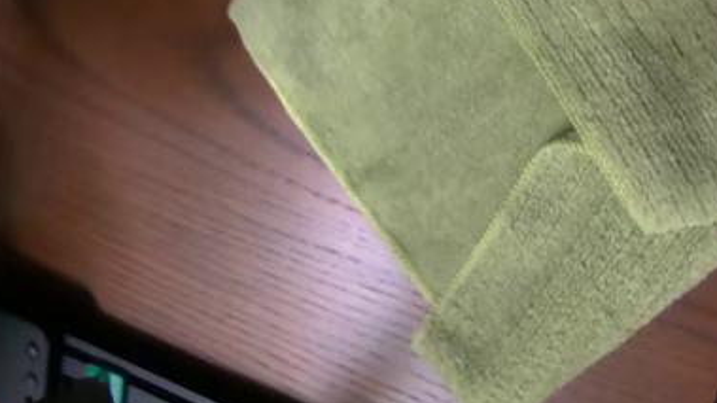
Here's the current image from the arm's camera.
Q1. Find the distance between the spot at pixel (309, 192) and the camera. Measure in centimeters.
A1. 29.5 centimeters.

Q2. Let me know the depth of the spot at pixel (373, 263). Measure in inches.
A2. Maybe 11.4 inches.

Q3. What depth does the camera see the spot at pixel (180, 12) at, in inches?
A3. It's about 11.8 inches away.

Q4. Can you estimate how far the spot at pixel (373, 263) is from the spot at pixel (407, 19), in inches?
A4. 4.4 inches or so.

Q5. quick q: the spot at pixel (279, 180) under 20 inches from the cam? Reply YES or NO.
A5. YES

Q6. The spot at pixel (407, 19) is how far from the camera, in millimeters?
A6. It's 259 millimeters away.

